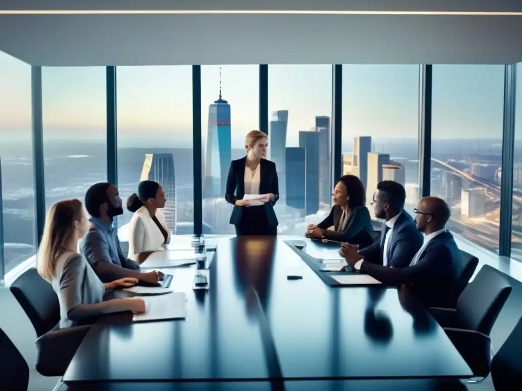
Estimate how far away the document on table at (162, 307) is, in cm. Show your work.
Edges: (133, 314), (186, 310)
Real size ≈ 25.2 cm
Size in the image = √((186 − 133)² + (314 − 310)²) = 53 px
Focal length ≈ 600 px
Distance = focal length × real size ÷ size in the image = 600 × 25.2 ÷ 53 = 285.3 cm
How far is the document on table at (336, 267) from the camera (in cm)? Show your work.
Edges: (323, 267), (346, 266)
Real size ≈ 14.4 cm
Size in the image = √((346 − 323)² + (267 − 266)²) = 23 px
Distance = focal length × real size ÷ size in the image = 600 × 14.4 ÷ 23 = 375.7 cm
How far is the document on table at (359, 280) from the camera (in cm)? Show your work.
Edges: (329, 275), (381, 283)
Real size ≈ 29.7 cm
Size in the image = √((381 − 329)² + (283 − 275)²) = 53 px
Distance = focal length × real size ÷ size in the image = 600 × 29.7 ÷ 53 = 336.2 cm
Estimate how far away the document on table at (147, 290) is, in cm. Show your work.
Edges: (123, 290), (172, 290)
Real size ≈ 26.0 cm
Size in the image = 172 − 123 = 49 px
Distance = focal length × real size ÷ size in the image = 600 × 26.0 ÷ 49 = 318.4 cm
